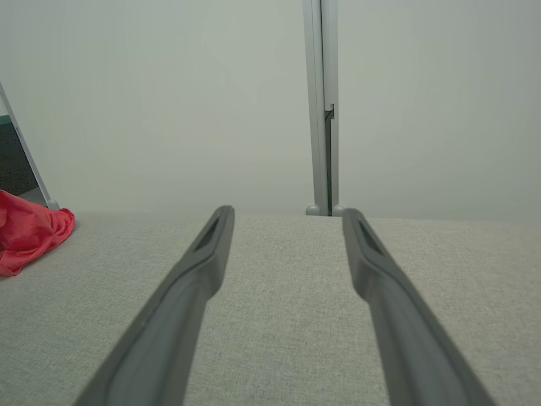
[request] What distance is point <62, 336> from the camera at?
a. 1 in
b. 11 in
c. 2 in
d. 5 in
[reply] b
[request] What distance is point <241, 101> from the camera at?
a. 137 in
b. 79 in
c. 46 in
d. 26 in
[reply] d
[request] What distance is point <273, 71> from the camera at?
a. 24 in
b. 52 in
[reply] a
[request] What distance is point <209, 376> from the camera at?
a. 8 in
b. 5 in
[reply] a
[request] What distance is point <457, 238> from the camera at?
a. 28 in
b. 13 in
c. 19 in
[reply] b
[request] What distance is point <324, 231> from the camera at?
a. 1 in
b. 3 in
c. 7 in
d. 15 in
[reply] d
